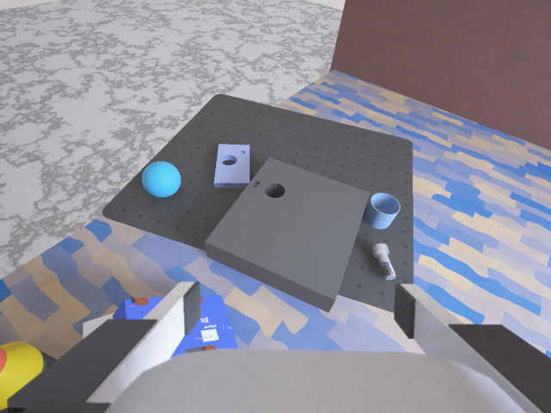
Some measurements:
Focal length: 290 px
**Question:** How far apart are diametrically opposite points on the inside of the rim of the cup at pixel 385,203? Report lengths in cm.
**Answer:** 5 centimetres.

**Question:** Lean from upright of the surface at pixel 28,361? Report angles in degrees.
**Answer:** 30 deg.

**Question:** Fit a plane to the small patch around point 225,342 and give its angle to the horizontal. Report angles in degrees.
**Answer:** 35 deg.

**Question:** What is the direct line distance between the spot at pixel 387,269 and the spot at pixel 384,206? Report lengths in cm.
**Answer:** 13 centimetres.

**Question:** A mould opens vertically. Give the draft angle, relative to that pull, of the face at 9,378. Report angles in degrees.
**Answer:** 30 deg.

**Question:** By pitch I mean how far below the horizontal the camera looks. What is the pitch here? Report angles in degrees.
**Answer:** 48 deg.

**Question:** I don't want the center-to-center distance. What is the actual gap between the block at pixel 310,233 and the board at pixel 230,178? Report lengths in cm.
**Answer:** 1 centimetre.

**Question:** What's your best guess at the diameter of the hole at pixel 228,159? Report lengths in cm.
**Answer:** 3 centimetres.

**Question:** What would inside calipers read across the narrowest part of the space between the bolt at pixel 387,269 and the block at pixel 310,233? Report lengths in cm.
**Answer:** 3 centimetres.

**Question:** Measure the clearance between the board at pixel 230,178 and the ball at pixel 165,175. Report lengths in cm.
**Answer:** 6 centimetres.

